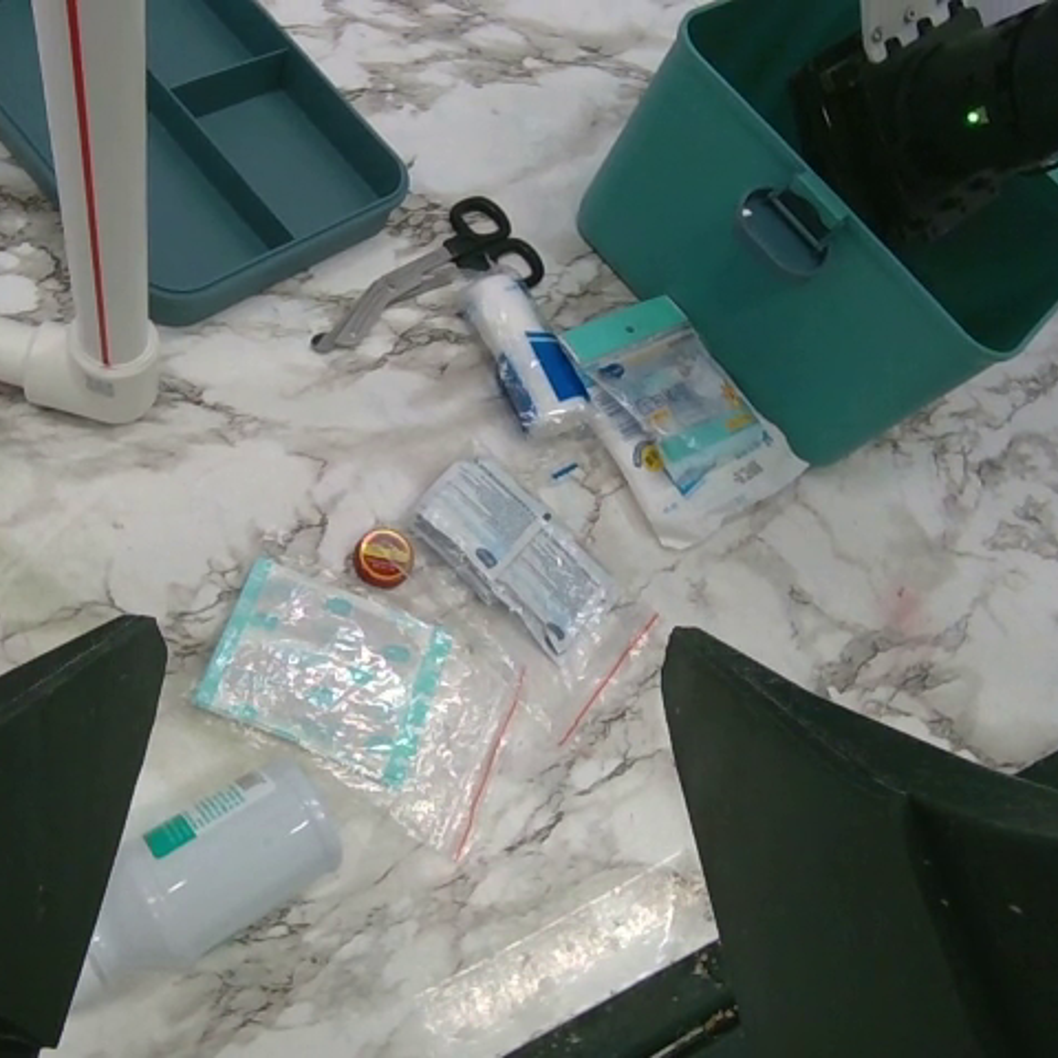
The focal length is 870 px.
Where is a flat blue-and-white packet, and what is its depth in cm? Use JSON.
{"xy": [682, 415], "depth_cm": 42.7}
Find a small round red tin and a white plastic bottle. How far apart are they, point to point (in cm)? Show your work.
Small round red tin: at (382, 558), depth ≈ 37.3 cm
White plastic bottle: at (217, 856), depth ≈ 27.7 cm
Offset in the image plane ≈ 10.5 cm
Depth offset = 37.3 − 27.7 = 9.6 cm
Total distance = √(offset in the image plane² + depth offset²) = √(10.5² + 9.6²) = 14.2 cm
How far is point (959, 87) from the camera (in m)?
0.35
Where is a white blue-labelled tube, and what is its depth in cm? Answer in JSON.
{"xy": [523, 351], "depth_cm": 41.5}
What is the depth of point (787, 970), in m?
0.09
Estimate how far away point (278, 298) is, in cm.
41.7
